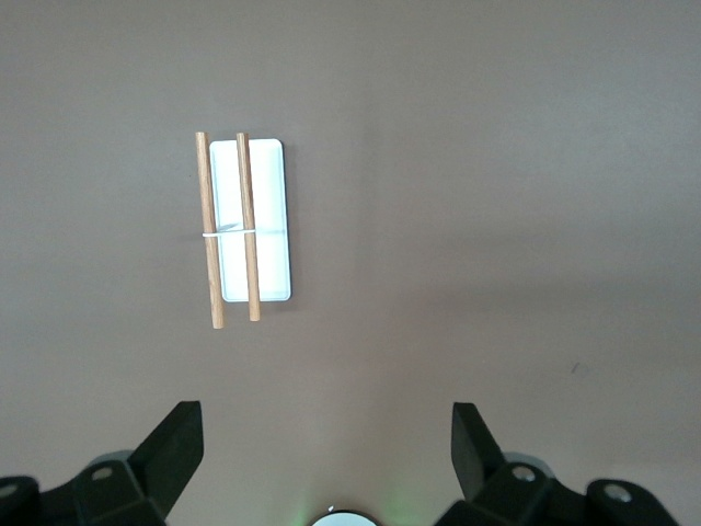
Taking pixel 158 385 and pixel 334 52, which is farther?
pixel 158 385

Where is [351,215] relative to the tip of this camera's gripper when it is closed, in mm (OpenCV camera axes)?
(6, -141, 473)

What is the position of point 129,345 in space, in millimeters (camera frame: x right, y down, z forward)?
(-363, 127, 684)

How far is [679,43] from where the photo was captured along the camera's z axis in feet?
1.912

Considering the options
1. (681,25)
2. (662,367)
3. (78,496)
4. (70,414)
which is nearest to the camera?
(78,496)

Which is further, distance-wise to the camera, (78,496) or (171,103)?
(171,103)

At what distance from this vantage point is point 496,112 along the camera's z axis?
0.606 metres

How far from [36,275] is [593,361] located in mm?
892

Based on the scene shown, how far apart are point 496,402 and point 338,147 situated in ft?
1.550

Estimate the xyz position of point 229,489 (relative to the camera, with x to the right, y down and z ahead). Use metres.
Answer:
(-0.214, 0.382, 0.726)

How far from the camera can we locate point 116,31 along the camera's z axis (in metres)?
0.600

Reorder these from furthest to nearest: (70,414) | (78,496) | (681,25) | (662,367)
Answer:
(70,414), (662,367), (681,25), (78,496)

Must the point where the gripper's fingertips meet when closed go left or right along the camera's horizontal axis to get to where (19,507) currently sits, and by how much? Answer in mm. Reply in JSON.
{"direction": "left", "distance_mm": 63}

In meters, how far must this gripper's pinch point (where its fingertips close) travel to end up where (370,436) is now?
0.581

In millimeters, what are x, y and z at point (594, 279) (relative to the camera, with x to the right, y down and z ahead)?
(367, 19, 644)

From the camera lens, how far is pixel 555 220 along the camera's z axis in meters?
0.630

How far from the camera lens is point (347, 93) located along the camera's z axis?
607 mm

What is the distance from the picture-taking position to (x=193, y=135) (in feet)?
2.045

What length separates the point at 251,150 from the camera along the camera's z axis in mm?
616

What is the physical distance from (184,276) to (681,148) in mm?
763

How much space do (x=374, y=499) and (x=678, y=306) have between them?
0.579 meters

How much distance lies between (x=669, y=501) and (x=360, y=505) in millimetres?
517

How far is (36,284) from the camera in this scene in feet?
2.197

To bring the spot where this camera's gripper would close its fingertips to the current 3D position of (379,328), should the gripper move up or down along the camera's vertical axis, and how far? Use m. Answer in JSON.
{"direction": "down", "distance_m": 0.033}

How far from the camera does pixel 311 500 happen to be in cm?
72.6

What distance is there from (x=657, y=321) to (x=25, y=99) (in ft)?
3.317

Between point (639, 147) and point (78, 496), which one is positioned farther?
point (639, 147)
